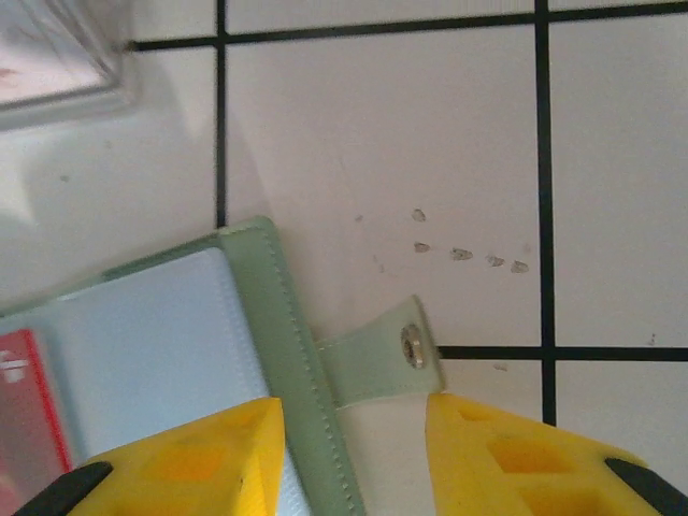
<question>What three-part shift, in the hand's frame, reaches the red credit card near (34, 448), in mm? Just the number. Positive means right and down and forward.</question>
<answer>-98, 38, 23</answer>
